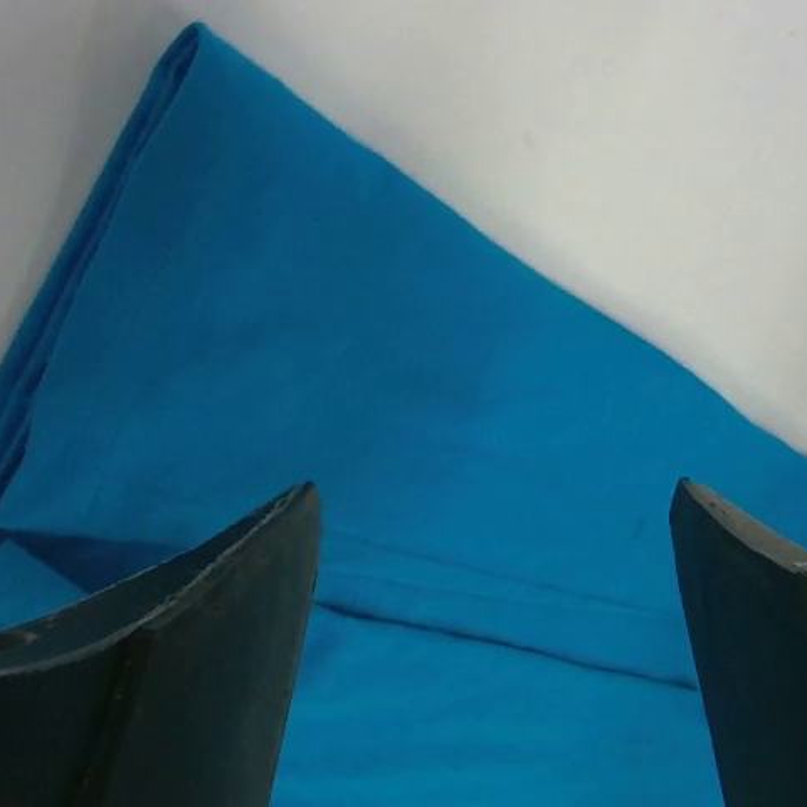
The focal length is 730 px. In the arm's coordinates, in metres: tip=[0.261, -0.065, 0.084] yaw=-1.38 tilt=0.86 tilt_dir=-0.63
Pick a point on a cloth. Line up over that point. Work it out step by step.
Cloth: pixel (288, 332)
Spot straight below the gripper: (323, 405)
Gap right in the image ≈ -0.008 m
Gap up in the image ≈ 0.022 m
Image right, in the arm's axes = (cos(yaw), sin(yaw)) = (cos(-1.38), sin(-1.38)) = (0.190, -0.982)
Image up, in the arm's axes = (-sin(yaw), cos(yaw)) = (0.982, 0.190)
Move = gap right * image right + gap up * image up = -0.008 * (0.190, -0.982) + 0.022 * (0.982, 0.190) = (0.020, 0.012) m
Goal = tip + move = (0.261, -0.065) + (0.020, 0.012) = (0.281, -0.053) m
Length of the move = sqrt(0.020^2 + 0.012^2) = 0.023 m
Already lined up (within 0.02 m)? 0.023 >= 0.02, so no
